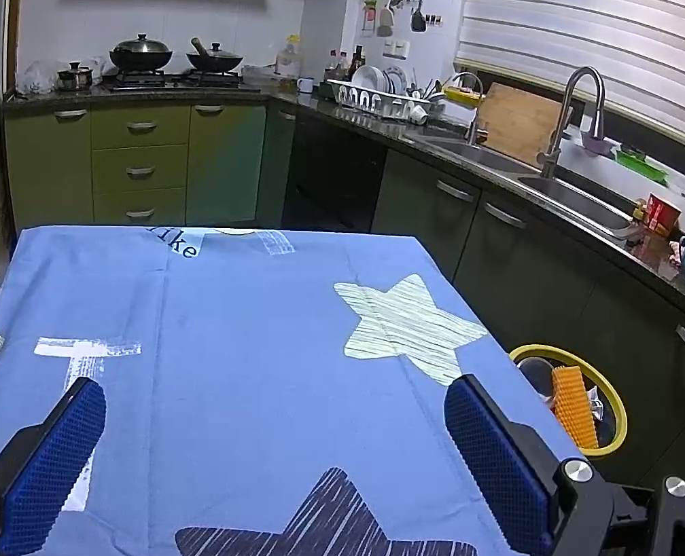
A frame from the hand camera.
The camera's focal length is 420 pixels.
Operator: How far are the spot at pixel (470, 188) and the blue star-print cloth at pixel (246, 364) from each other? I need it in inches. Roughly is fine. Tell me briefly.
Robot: Just about 35 in.
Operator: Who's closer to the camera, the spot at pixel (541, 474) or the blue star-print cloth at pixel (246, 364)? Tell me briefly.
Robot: The spot at pixel (541, 474) is closest.
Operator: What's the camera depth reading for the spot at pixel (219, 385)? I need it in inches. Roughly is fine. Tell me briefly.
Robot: Approximately 15 in.
